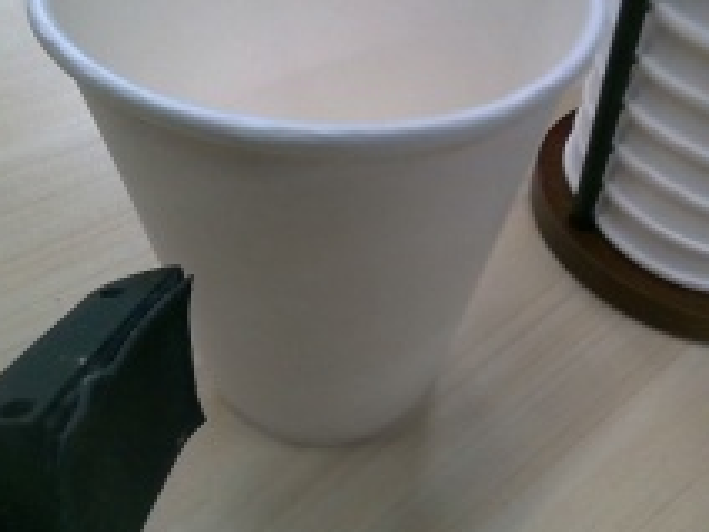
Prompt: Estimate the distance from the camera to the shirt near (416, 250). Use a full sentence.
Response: I'd need a view that shows the shirt, and this one doesn't.

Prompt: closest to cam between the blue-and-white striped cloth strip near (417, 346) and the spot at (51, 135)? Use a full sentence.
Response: I can't tell, because I don't see any blue-and-white striped cloth strip.

